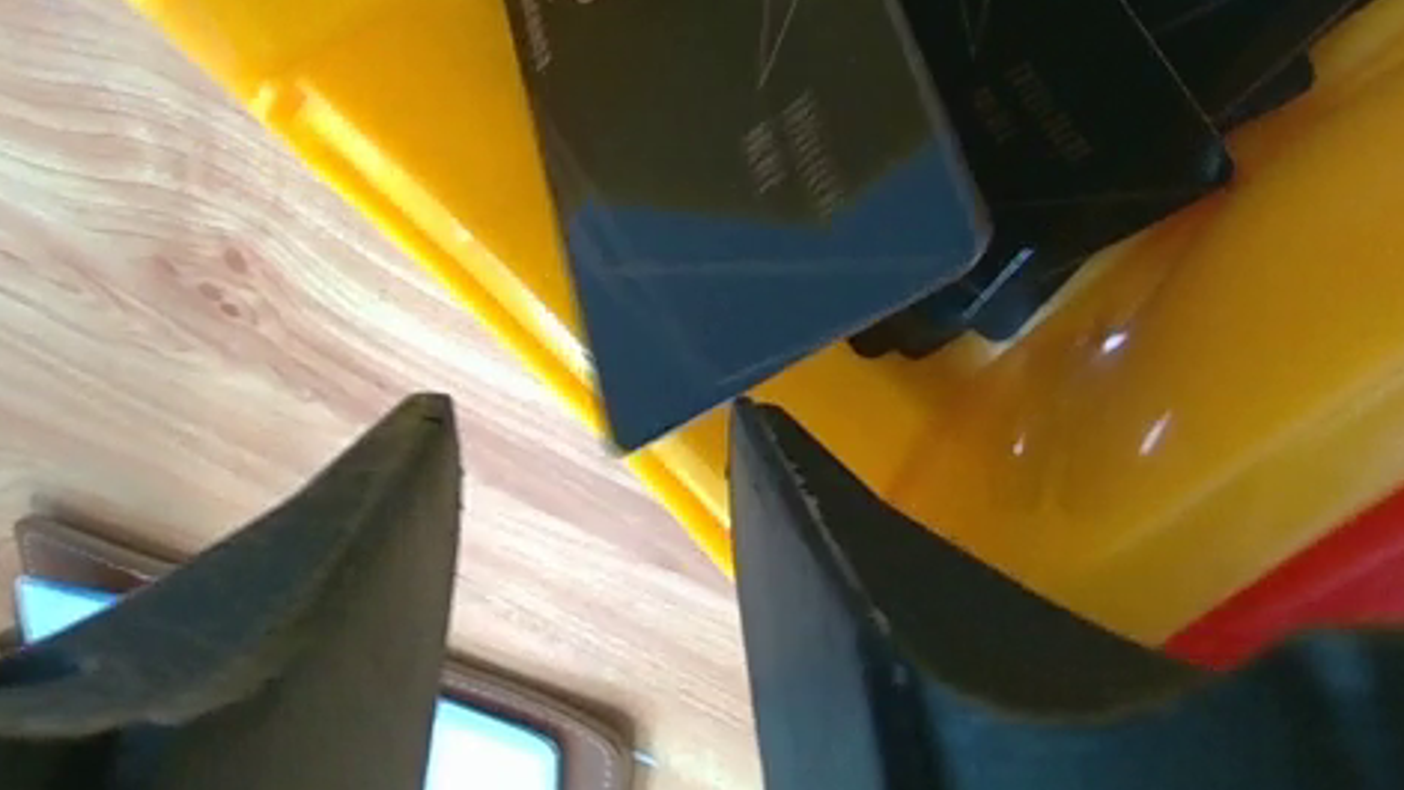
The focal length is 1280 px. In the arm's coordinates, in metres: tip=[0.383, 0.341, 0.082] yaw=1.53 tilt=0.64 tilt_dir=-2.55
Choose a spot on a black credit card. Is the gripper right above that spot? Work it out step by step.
Black credit card: pixel (770, 210)
Spot straight below the gripper: (728, 250)
Offset right in the image ≈ 0.024 m
Offset up in the image ≈ 0.027 m
Image right, in the arm's axes = (cos(yaw), sin(yaw)) = (cos(1.53), sin(1.53)) = (0.041, 0.999)
Image up, in the arm's axes = (-sin(yaw), cos(yaw)) = (-0.999, 0.041)
Move = offset right · image right + offset up · image up = 0.024 · (0.041, 0.999) + 0.027 · (-0.999, 0.041) = (-0.026, 0.025) m
Target = tip + move = (0.383, 0.341) + (-0.026, 0.025) = (0.357, 0.366) m
Length of the move = √((-0.026)² + 0.025²) = 0.036 m
Lined up (within 0.02 m)? 0.036 ≥ 0.02, so no
